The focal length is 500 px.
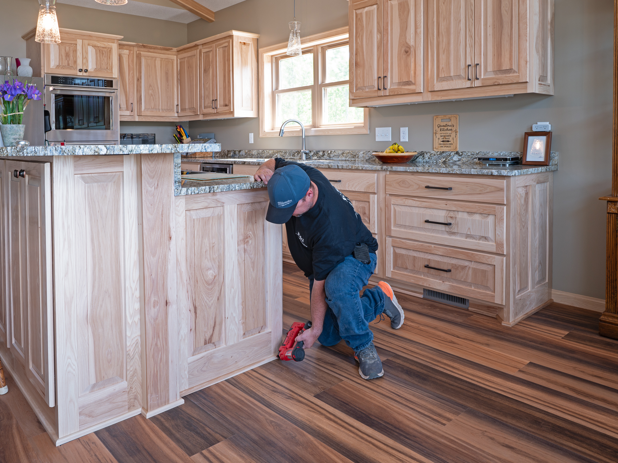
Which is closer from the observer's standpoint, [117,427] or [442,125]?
[117,427]

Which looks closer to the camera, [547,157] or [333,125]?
[547,157]

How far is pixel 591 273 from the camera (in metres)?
3.11

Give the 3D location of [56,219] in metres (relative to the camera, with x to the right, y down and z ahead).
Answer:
(-0.82, -0.04, 1.61)

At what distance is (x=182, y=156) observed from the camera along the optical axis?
5.38m

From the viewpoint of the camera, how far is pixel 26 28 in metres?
5.11

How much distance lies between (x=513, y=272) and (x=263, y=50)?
347 cm

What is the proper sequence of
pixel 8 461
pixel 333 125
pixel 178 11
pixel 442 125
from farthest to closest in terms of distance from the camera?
pixel 178 11 → pixel 333 125 → pixel 442 125 → pixel 8 461

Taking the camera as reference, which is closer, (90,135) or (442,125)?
(442,125)

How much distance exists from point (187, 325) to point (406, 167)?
74.1 inches

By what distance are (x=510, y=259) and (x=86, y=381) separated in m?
2.25

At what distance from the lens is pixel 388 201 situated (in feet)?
11.2

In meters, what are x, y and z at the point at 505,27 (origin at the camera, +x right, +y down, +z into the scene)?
(1.17, -1.22, 2.98)

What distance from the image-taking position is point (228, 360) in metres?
2.20

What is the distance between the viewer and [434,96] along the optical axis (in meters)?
3.41

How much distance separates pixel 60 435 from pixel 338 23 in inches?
151

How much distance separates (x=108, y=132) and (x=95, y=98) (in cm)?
36

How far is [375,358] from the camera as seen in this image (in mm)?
2243

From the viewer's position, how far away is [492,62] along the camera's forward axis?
307 centimetres

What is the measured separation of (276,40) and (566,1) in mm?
2747

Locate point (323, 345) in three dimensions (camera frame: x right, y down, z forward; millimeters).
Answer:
(76, 586, 2560)

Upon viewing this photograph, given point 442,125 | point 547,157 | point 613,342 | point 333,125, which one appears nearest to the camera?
point 613,342

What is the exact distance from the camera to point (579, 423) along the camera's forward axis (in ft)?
6.04
